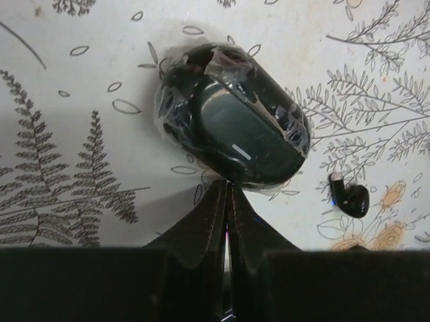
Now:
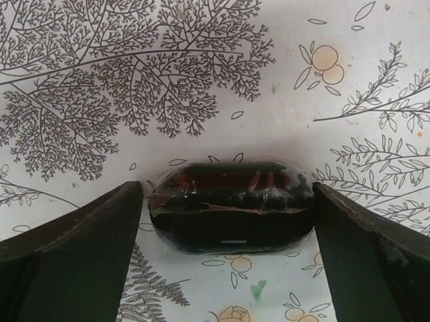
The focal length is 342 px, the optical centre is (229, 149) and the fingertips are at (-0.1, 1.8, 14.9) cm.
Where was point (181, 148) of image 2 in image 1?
[203, 15]
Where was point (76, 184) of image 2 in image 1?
[43, 12]
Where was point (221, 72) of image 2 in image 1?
out of view
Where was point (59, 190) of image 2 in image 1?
[8, 12]
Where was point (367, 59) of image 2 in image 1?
out of view
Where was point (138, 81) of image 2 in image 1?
out of view
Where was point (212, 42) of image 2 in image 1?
out of view
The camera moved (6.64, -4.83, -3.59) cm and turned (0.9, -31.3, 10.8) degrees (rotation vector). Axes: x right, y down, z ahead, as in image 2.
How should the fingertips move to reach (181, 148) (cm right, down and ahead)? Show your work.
Match in image 1: (203, 15)
Lens distortion: small
Corrected for the turn = (203, 15) rotated by (-0.9, 31.3, -10.8) degrees = (373, -2)
Parallax in x = 373 - 181 = 192 px
Pixels from centre = 373 - 229 = 144 px
Depth = (focal length * move right - pixels from centre * move ahead) / parallax = (342 * 6.64 - 144 * (-3.59)) / 192 = (2270.88 - (-516.96)) / 192 = 2787.84 / 192 = 14.5 cm
Right of the camera = (x - centre x) * depth / focal length = (181 - 229) * 14.5 / 342 = -2.0 cm
Down from the camera = (y - centre y) * depth / focal length = (148 - 149) * 14.5 / 342 = 0.0 cm
From the fingertips = (right, down, depth) - fingertips = (-2.0, 0.0, 14.5) - (-0.1, 1.8, 14.9) = (-1.9, -1.8, -0.4) cm
Would closing now pinch that exact spot? maybe
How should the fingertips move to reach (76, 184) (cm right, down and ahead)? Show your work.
Match in image 1: (43, 12)
Lens distortion: small
Corrected for the turn = (43, 12) rotated by (-0.9, 31.3, -10.8) degrees = (227, 52)
Parallax in x = 227 - 76 = 151 px
Pixels from centre = 227 - 229 = -2 px
Depth = (focal length * move right - pixels from centre * move ahead) / parallax = (342 * 6.64 - (-2) * (-3.59)) / 151 = (2270.88 - 7.18) / 151 = 2263.7 / 151 = 15.0 cm
Right of the camera = (x - centre x) * depth / focal length = (76 - 229) * 15.0 / 342 = -6.7 cm
Down from the camera = (y - centre y) * depth / focal length = (184 - 149) * 15.0 / 342 = 1.5 cm
From the fingertips = (right, down, depth) - fingertips = (-6.7, 1.5, 15.0) - (-0.1, 1.8, 14.9) = (-6.6, -0.3, 0.1) cm
Would closing now pinch that exact spot? no
